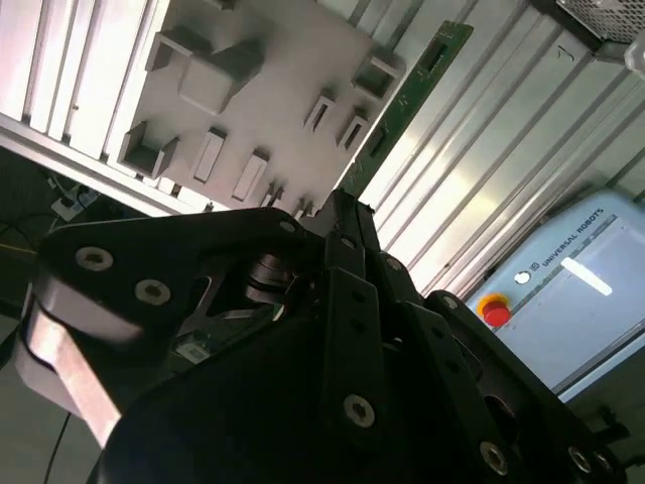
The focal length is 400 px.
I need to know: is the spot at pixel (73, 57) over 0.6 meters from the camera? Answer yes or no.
No

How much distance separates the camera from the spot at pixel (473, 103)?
The spot at pixel (473, 103) sits 0.382 meters from the camera.

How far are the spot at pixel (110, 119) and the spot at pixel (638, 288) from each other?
Measured point to point, the spot at pixel (110, 119) and the spot at pixel (638, 288) are 0.610 meters apart.

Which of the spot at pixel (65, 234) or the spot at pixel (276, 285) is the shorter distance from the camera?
Weighing the spot at pixel (65, 234) against the spot at pixel (276, 285) for camera distance, the nearer is the spot at pixel (65, 234).

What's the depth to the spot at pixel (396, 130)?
The range from the camera to the spot at pixel (396, 130) is 0.169 meters.

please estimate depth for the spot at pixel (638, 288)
From the viewpoint of this photo, the spot at pixel (638, 288) is 0.458 meters away.

